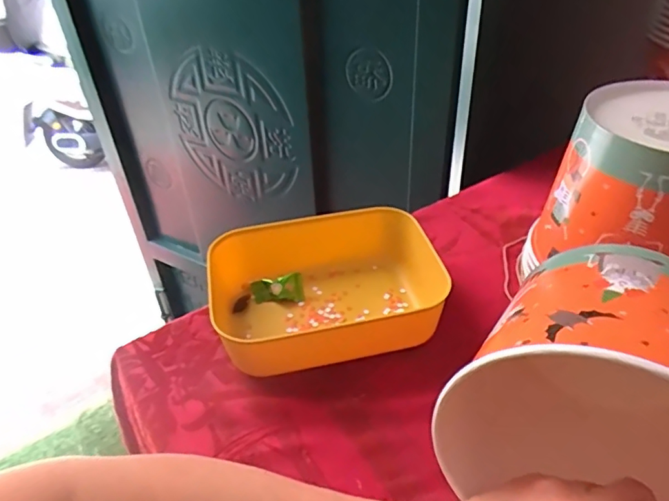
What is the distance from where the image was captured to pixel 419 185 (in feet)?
2.282

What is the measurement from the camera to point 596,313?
26.2 centimetres

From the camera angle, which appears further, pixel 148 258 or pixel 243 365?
pixel 148 258

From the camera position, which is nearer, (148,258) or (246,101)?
(246,101)

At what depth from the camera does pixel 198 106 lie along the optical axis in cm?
89.3

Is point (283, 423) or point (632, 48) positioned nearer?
point (283, 423)

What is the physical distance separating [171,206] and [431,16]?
0.802 m

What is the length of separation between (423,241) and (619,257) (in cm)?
17.4

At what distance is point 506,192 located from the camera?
2.058ft

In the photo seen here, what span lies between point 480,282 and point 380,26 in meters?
0.338

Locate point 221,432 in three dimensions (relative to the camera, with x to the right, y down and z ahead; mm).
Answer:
(-84, 135, 384)

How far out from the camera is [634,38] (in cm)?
63.8

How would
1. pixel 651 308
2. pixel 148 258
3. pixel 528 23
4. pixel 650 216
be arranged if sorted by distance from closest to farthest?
pixel 651 308, pixel 650 216, pixel 528 23, pixel 148 258

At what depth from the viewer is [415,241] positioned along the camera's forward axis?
475 millimetres

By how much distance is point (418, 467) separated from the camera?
1.173 ft

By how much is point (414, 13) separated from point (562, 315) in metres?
0.428

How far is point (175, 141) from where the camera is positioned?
41.53 inches

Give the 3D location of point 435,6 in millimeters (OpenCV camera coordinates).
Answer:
(110, -266, 565)

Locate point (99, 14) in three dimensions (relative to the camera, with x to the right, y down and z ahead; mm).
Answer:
(-450, -452, 993)

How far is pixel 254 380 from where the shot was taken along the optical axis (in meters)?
0.422

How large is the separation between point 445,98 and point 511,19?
116mm

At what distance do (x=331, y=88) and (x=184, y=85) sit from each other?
0.329 metres

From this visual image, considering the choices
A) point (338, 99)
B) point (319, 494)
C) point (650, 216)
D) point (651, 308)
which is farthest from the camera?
point (338, 99)
